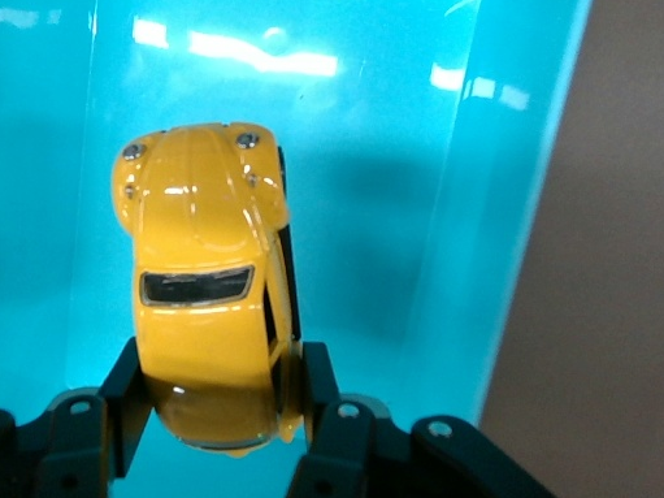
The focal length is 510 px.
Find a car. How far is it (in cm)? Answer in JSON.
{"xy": [204, 281], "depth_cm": 12.6}
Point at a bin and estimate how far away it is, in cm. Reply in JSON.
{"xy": [542, 165], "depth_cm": 20.3}
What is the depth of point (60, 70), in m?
0.28
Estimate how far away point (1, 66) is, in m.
0.23
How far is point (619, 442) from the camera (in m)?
0.32
